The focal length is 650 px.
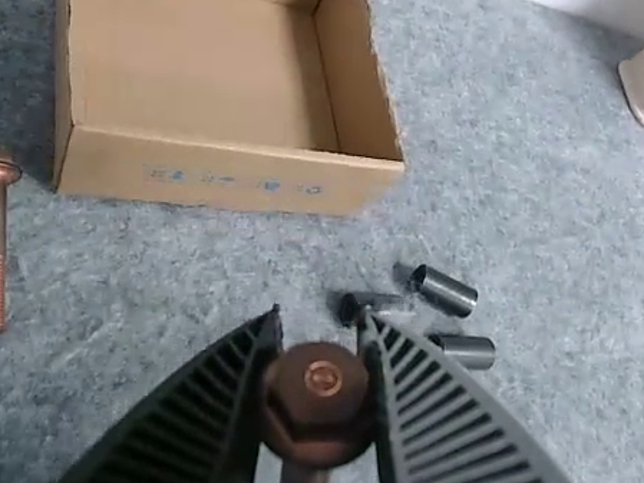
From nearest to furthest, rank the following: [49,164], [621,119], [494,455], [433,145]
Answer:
[494,455]
[49,164]
[433,145]
[621,119]

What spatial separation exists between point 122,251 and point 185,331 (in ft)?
0.15

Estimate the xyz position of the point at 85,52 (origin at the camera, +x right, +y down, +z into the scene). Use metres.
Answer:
(-0.117, -0.093, 0.321)

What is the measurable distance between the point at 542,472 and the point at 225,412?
47mm

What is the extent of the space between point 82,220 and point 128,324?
0.167ft

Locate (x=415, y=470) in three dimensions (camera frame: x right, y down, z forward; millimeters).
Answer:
(12, 31, 87)

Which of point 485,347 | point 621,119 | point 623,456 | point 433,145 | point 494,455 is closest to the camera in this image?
point 494,455

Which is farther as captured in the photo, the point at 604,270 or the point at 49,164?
the point at 604,270

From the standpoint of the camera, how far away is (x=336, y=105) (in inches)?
14.90

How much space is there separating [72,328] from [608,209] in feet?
1.22

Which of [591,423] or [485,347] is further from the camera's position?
[591,423]

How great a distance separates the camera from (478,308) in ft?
1.19

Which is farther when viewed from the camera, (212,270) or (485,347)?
(485,347)

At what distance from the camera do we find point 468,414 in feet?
0.32

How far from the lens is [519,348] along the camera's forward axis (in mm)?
365

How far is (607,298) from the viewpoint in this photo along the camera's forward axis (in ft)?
1.36

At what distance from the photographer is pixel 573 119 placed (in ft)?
1.62

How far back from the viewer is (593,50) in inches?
21.96

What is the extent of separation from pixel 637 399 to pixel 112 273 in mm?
310

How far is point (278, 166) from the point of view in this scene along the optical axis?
11.28 inches

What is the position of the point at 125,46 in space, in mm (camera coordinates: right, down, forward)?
(-101, -100, 334)

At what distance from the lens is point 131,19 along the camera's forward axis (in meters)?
0.34

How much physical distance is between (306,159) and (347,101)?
0.10 meters
